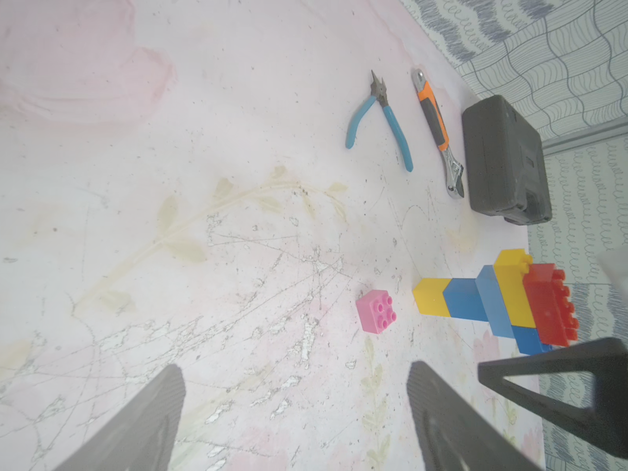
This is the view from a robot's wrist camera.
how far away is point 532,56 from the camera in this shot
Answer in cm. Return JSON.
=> {"result_cm": 52.3}
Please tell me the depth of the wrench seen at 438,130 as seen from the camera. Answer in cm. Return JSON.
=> {"result_cm": 42.5}
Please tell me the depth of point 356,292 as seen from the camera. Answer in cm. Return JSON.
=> {"result_cm": 28.5}
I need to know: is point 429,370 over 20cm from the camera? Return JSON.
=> {"result": false}
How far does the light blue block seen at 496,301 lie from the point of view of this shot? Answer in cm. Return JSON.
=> {"result_cm": 28.2}
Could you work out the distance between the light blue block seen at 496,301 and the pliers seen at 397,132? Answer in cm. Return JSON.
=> {"result_cm": 22.0}
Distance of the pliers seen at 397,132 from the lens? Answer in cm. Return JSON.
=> {"result_cm": 36.0}
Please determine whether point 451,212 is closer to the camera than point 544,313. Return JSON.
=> {"result": false}
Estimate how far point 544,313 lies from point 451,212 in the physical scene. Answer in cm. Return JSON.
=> {"result_cm": 21.4}
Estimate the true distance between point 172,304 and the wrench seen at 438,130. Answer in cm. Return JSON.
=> {"result_cm": 43.1}
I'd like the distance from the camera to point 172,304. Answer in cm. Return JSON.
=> {"result_cm": 17.3}
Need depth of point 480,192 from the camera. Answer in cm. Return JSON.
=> {"result_cm": 47.8}
